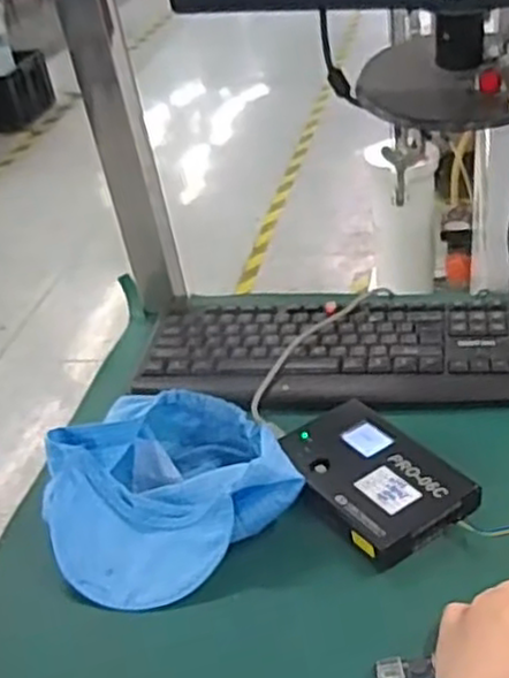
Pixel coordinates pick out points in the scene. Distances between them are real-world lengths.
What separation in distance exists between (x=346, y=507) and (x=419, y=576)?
7.5 cm

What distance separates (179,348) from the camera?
79.6 centimetres

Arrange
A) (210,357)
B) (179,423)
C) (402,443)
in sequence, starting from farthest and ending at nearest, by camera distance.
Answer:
(210,357) → (179,423) → (402,443)

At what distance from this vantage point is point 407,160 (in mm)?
1889

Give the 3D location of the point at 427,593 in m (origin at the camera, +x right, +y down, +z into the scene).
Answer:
(0.123, 0.181, 0.540)

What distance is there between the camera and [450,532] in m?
0.570

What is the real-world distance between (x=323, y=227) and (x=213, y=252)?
0.371 meters

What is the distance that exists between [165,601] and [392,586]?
0.162 metres

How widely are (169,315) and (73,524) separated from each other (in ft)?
0.977

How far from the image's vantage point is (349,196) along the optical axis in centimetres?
278.6

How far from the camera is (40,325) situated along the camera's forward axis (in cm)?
242.1

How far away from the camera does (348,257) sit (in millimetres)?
2569

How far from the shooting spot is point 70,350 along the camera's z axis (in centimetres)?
233.0

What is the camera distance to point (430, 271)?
2070 millimetres

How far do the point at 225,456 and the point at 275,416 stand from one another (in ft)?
0.197

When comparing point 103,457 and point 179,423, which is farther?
point 179,423

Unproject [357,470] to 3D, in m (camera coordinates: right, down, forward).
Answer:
(0.080, 0.103, 0.616)

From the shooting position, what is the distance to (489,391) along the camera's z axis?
685 millimetres

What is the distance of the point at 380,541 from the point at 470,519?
7.8 cm

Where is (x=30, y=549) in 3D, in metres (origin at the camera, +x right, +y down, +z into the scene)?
(-0.165, 0.159, 0.608)

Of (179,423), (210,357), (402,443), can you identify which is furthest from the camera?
(210,357)

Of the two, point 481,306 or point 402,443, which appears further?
point 481,306
